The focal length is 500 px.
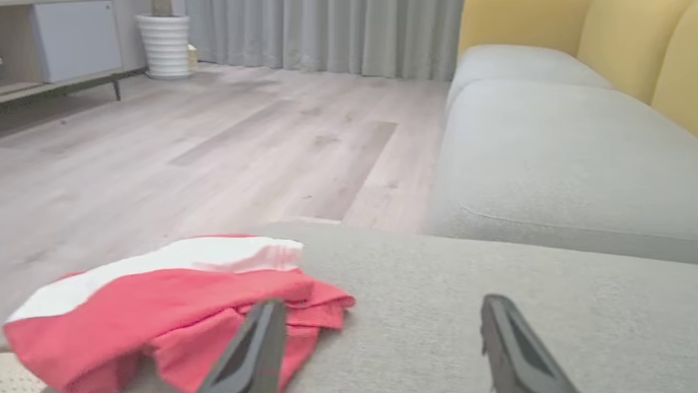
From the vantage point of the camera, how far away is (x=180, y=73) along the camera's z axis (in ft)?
11.361

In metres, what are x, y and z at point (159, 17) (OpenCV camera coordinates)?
(-1.173, -1.103, 3.335)

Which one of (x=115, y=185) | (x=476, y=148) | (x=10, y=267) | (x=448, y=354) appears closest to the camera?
(x=448, y=354)

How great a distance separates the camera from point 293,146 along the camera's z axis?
212.3cm

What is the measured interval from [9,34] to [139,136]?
728 mm

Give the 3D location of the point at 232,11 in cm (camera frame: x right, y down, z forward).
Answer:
(-86.8, -138.1, 402.5)

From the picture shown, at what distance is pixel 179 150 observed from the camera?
2.017 metres

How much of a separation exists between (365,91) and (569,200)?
273.0 cm

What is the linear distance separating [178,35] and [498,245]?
3.311m

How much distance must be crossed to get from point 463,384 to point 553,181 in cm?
50.4

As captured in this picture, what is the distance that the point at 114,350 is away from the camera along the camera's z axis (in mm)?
292

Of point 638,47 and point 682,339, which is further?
point 638,47

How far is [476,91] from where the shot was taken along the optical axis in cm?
145.9

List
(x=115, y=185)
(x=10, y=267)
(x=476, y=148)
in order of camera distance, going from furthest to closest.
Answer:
1. (x=115, y=185)
2. (x=10, y=267)
3. (x=476, y=148)

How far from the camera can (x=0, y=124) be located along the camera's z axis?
91.97 inches

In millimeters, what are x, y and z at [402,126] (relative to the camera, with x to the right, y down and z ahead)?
(265, -338, 2493)

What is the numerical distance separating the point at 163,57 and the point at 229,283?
3393 millimetres

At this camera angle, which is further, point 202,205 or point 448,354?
point 202,205

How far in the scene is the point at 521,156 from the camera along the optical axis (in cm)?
82.0

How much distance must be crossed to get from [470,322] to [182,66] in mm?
3441

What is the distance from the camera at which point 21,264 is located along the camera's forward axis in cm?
118.6

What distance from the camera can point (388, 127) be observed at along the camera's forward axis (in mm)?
2480

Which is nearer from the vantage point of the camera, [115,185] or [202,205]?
[202,205]
